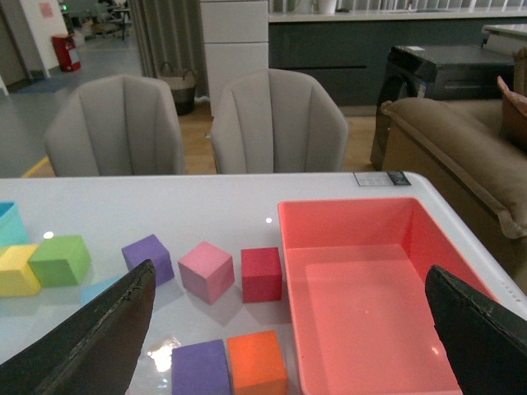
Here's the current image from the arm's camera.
> How far should you strafe to line up with the orange block at x=258, y=369?
Left by 0.5 inches.
> How much approach distance remains between the fingertips and the blue block at x=200, y=370?
1: 14.2 inches
2: 22.8 inches
3: 5.6 inches
4: 8.9 inches
3
> What is the depth gap between the gripper fingertips and the orange block at x=258, y=369, along the approach direction only?
1: 2.3 inches
2: 3.7 inches
3: 5.8 inches
3
> The blue block at x=200, y=370 — how much sideways and how much up or down to line up?
1: right by 3.1 inches, down by 10.7 inches
2: left by 3.1 inches, up by 10.7 inches
3: left by 3.1 inches, down by 10.7 inches
4: right by 3.1 inches, up by 10.7 inches
3
